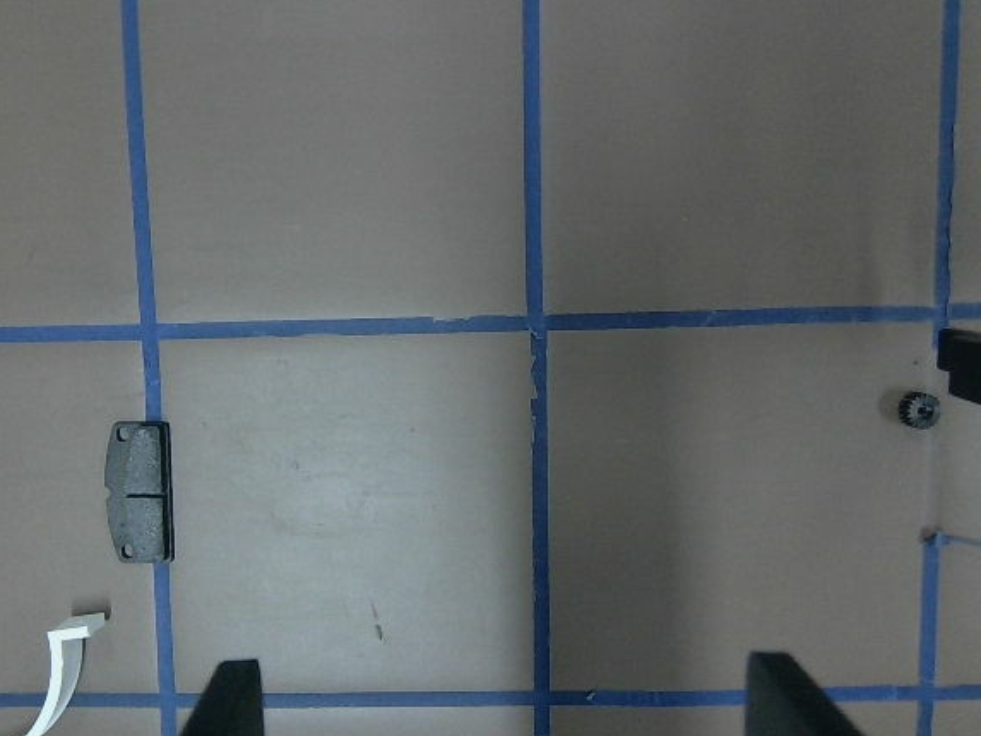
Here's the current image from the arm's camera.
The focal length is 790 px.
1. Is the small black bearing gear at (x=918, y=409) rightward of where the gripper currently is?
yes
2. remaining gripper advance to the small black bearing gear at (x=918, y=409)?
Roughly 12.8 in.
